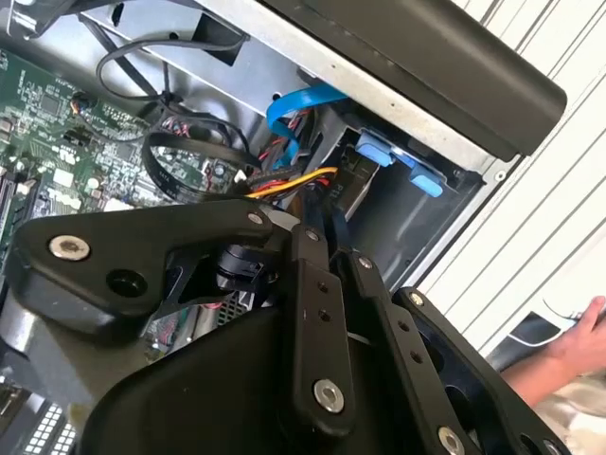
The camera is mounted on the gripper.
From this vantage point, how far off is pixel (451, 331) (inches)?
About 4.2 in from the camera.
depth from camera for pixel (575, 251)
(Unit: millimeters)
Its depth is about 415 mm.
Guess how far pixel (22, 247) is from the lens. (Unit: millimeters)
About 63 mm from the camera.
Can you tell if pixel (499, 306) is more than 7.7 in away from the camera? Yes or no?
Yes
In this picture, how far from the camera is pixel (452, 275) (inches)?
Looks like 16.2 in.
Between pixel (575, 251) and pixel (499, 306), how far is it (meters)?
0.102 m or so.
